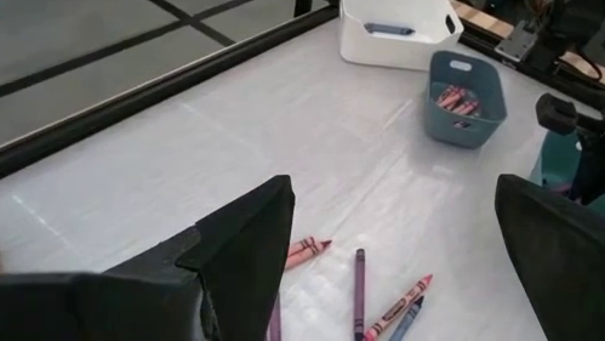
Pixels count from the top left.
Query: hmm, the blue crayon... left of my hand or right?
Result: right
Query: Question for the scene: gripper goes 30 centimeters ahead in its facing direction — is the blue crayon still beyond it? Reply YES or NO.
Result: NO
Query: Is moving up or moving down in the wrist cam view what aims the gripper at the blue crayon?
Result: down
